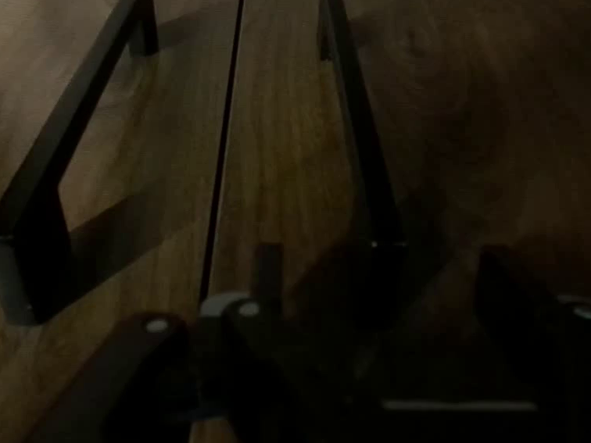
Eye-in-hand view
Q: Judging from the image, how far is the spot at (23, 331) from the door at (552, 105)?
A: about 10.1 inches
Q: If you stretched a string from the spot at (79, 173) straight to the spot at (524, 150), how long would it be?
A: about 7.5 inches
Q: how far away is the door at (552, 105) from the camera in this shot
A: about 11.4 inches
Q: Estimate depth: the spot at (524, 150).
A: about 10.1 inches
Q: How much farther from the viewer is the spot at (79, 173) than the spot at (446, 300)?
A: about 1.6 inches
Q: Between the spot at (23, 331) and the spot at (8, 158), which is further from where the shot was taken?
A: the spot at (8, 158)
